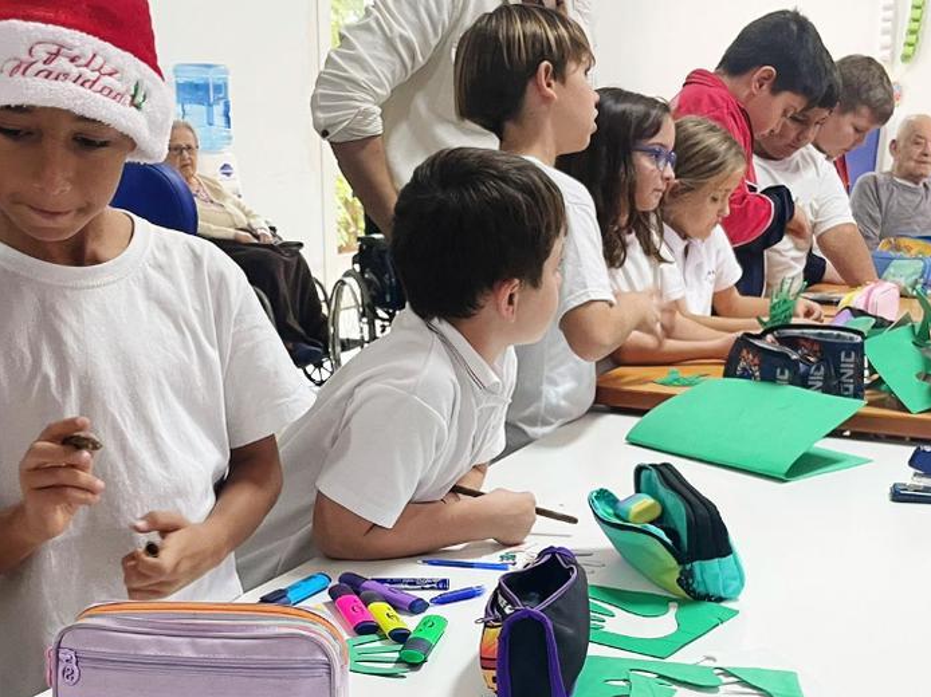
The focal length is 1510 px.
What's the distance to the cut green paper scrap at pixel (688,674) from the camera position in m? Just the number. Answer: 1.22
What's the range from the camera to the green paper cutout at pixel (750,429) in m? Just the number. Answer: 1.85
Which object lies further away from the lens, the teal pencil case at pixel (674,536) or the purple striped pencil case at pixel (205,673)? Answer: teal pencil case
